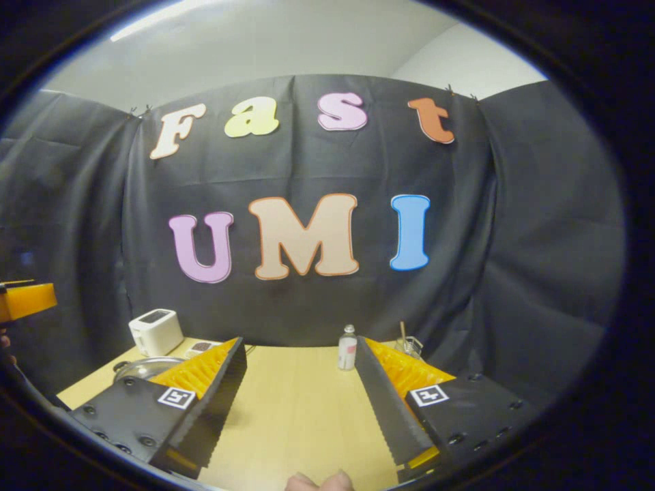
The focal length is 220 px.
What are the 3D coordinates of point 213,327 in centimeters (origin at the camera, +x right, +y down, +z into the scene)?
(-44.8, 37.8, 73.6)

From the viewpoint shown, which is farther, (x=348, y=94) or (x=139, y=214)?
(x=348, y=94)

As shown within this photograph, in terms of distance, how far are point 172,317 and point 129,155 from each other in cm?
90.9

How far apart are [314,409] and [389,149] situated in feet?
3.443

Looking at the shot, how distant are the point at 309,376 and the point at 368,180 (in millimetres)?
810

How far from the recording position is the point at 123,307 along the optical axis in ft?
1.926

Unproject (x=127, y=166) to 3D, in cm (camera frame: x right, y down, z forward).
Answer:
(-95.0, -45.7, 65.9)

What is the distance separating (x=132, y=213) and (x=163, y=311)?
51.6 cm

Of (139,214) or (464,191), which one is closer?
(139,214)

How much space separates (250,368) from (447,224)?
0.993m

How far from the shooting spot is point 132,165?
25.86 inches

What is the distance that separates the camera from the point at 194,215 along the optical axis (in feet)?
2.366

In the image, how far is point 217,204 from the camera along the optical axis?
73.5 cm

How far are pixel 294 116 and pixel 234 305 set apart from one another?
895 millimetres

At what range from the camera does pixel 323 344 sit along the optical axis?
2.602 ft

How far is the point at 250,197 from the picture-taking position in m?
0.751

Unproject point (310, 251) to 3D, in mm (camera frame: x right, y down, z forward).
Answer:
(-58, 26, 767)

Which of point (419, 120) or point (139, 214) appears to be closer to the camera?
point (139, 214)

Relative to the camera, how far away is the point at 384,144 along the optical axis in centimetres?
80.0

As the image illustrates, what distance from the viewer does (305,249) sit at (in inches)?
30.12

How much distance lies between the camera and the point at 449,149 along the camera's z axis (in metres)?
0.835
